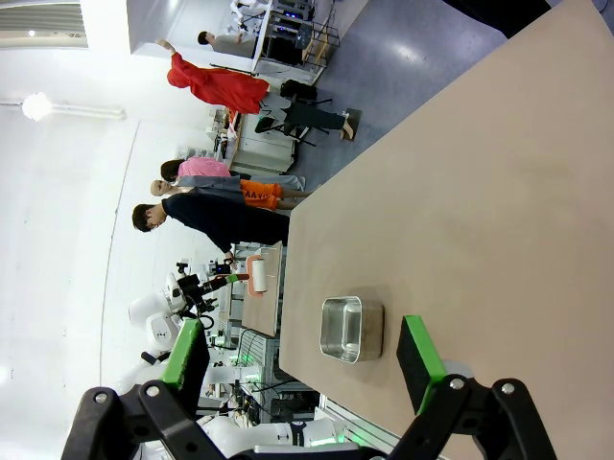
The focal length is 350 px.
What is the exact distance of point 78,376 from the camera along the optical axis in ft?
11.82

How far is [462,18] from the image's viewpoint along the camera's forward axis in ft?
5.25

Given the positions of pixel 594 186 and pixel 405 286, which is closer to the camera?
pixel 594 186

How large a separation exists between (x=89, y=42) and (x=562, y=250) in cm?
441.2

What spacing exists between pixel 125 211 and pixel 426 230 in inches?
176.00

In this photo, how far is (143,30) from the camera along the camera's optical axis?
329.0 centimetres

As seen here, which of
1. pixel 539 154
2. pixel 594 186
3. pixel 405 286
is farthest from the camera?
pixel 405 286

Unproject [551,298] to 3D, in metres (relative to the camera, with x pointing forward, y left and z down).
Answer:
(0.319, -0.270, 0.069)

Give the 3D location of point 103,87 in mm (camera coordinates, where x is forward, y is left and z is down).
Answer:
(3729, 2694, -1959)

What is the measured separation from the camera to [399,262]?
0.62m

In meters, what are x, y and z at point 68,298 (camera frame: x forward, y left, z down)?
(3.711, 3.095, 0.798)

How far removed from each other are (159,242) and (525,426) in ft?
15.42

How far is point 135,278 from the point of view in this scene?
413.2 centimetres

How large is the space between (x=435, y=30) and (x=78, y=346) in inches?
198.00

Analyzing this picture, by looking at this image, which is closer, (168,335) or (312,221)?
(168,335)

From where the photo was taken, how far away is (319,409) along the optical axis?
1127 millimetres

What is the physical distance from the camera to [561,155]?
0.32 meters

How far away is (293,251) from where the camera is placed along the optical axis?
1.22 metres

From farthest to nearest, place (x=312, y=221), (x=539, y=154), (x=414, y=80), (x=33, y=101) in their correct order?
(x=33, y=101) → (x=414, y=80) → (x=312, y=221) → (x=539, y=154)

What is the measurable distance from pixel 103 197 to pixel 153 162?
847mm

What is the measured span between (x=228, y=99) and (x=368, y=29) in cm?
152.8

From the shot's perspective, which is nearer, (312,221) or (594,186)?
(594,186)

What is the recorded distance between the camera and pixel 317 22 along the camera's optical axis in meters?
3.93
